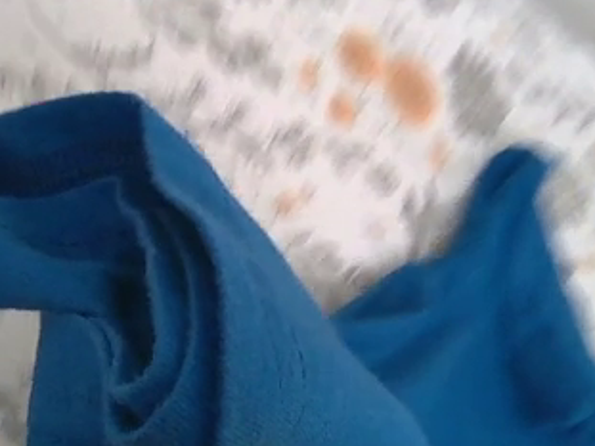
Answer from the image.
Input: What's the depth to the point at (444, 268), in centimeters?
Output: The point at (444, 268) is at a depth of 42.9 centimeters.
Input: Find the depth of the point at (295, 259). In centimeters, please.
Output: Measured from the camera, the point at (295, 259) is 37.3 centimeters away.
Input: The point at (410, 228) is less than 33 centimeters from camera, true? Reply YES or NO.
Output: NO
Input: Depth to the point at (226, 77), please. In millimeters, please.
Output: The z-distance from the camera to the point at (226, 77) is 368 millimeters.
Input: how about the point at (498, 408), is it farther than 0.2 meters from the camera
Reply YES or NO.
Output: YES
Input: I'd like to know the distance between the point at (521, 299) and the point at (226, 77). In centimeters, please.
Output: The direct distance between the point at (521, 299) and the point at (226, 77) works out to 21.9 centimeters.
